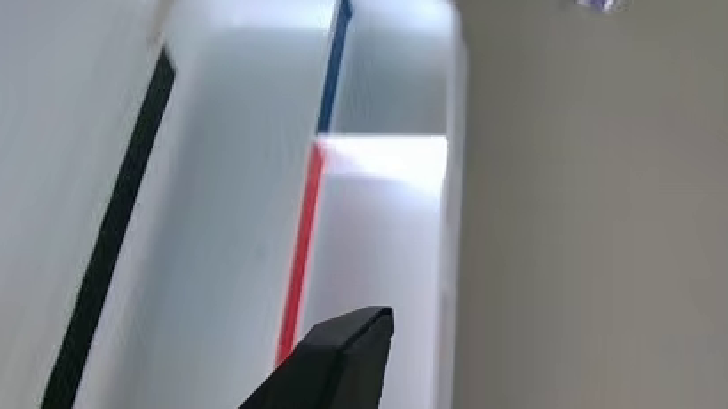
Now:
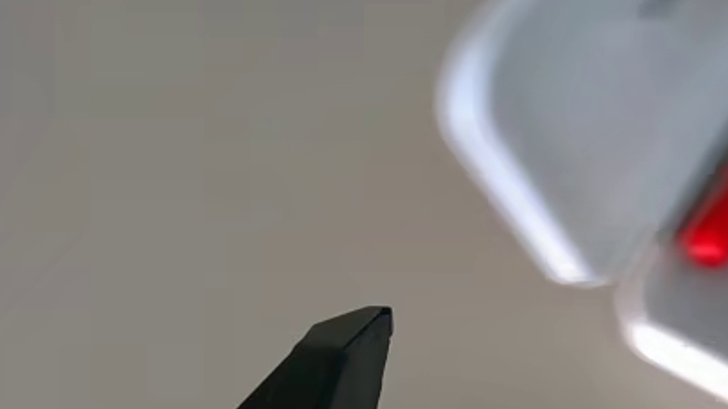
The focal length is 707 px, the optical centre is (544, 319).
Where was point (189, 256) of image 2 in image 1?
out of view
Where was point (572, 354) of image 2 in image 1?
out of view
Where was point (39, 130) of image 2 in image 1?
out of view
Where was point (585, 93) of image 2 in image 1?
out of view
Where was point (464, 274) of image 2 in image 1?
out of view
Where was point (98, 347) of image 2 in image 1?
out of view
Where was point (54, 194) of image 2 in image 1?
out of view
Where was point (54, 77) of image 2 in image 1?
out of view
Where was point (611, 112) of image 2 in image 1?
out of view
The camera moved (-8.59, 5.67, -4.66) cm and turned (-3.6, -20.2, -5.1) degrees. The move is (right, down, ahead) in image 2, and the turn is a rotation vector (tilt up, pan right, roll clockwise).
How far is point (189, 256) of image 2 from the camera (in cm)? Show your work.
In image 1: out of view, so can't triangulate
Depth by eye: about 28.4 cm
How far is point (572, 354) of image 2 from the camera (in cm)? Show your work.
In image 1: out of view, so can't triangulate
Depth by eye: about 22.4 cm
